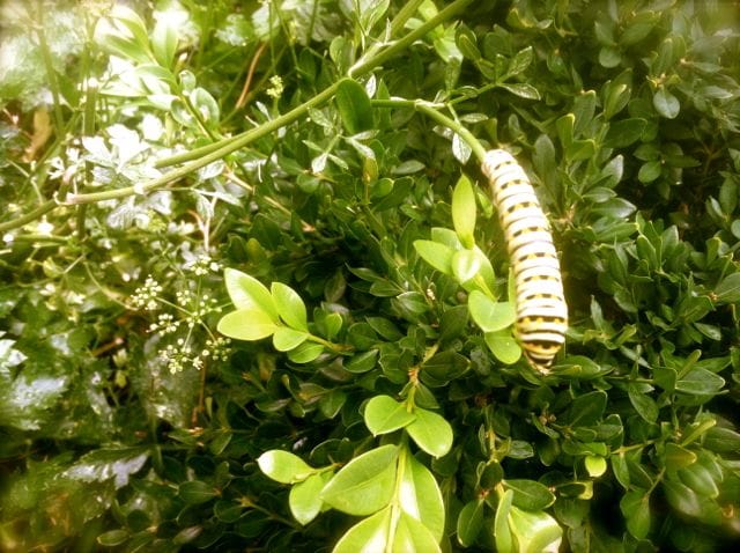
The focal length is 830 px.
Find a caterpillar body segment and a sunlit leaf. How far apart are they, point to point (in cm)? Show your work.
Caterpillar body segment: pixel (528, 260), depth ≈ 16.4 cm
Sunlit leaf: pixel (363, 483), depth ≈ 15.3 cm
Gap across the image ≈ 5.2 cm
Depth gap = 16.4 − 15.3 = 1.1 cm
Straight-line distance = √(gap across the image² + depth gap²) = √(5.2² + 1.1²) = 5.3 cm
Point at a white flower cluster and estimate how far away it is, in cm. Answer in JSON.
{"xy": [184, 319], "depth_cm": 23.1}
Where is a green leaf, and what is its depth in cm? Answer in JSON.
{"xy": [421, 496], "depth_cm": 15.7}
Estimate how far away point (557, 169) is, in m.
0.19
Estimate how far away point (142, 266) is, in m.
0.27
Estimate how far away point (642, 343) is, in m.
0.19
